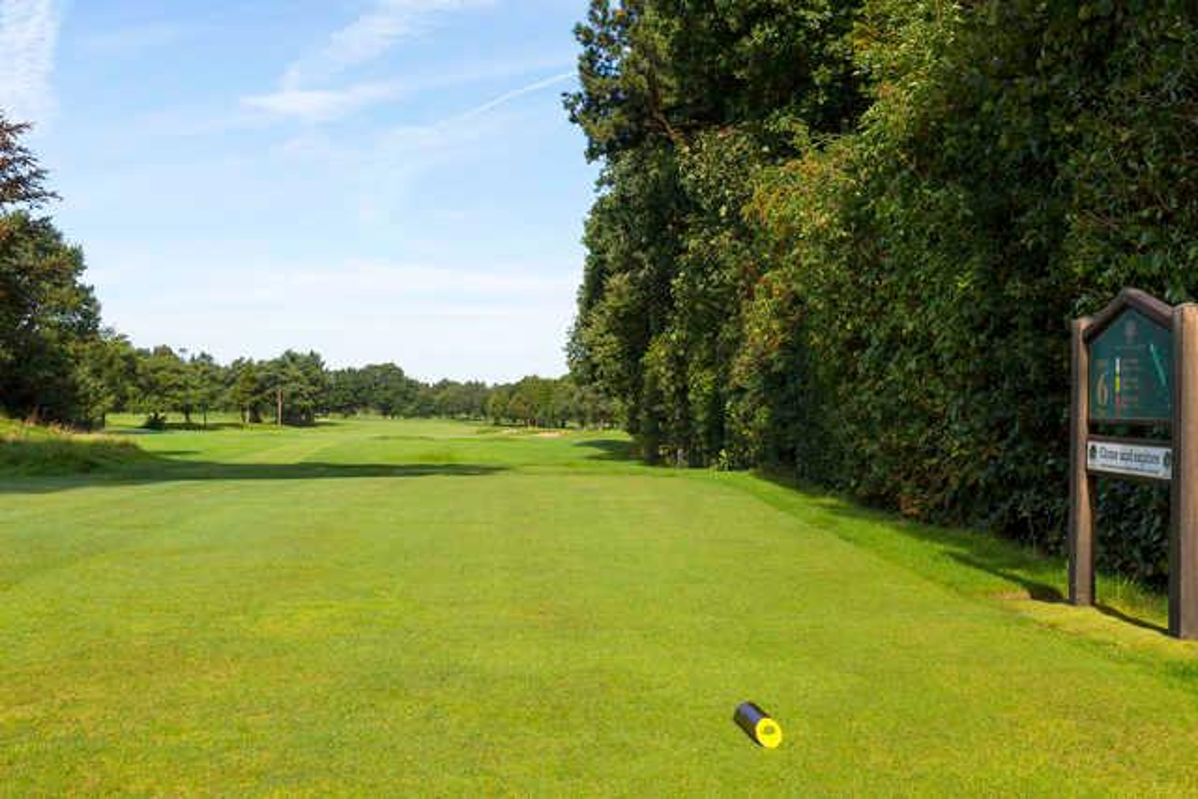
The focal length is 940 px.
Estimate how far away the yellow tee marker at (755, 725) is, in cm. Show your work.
Edge pixels: (736, 705), (780, 745)
Physical size parallel to the image plane ≈ 25.1 cm
Size in pixels = √((780 − 736)² + (745 − 705)²) = 59 px
Distance = focal length × physical size ÷ size in pixels = 940 × 25.1 ÷ 59 = 399.9 cm
